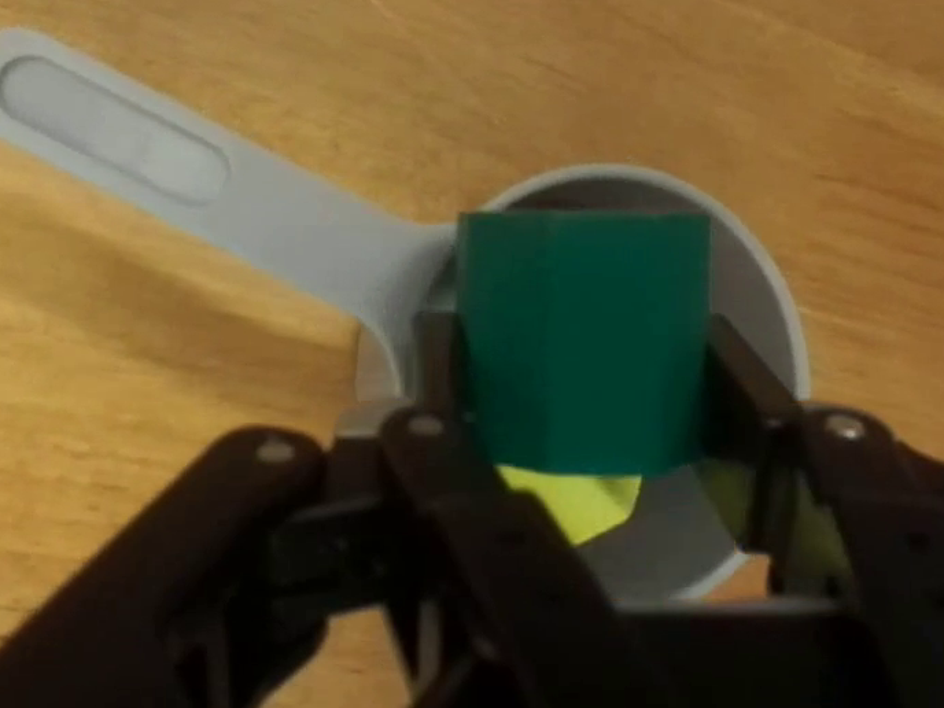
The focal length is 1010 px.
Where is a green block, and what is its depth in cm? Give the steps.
Location: (581, 283)
Opposite edges: (583, 211), (583, 474)
Apparent span = 474 - 211 = 263 px
Physical span ~ 3.8 cm
Depth = focal length * physical span / apparent span = 1010 * 3.8 / 263 = 14.6 cm
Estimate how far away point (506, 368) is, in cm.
15.0
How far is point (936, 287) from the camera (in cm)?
28.4
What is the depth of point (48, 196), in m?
0.22
